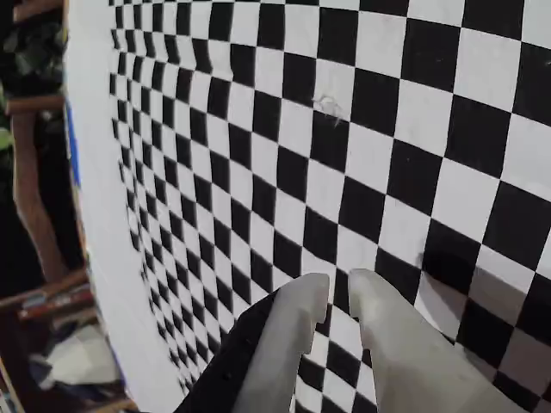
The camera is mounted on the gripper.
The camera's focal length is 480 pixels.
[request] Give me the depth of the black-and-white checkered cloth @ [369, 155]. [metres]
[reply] The depth is 0.162 m.
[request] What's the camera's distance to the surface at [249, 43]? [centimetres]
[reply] Somewhere near 20.1 cm.
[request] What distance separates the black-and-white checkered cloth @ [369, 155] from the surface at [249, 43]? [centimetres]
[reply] About 8.3 cm, straight-line.
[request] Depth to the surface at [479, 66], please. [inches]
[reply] It's about 4.7 in away.
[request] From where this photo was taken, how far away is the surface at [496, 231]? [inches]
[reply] The camera is 5.1 in from the surface at [496, 231].
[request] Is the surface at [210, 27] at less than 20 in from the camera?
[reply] Yep.
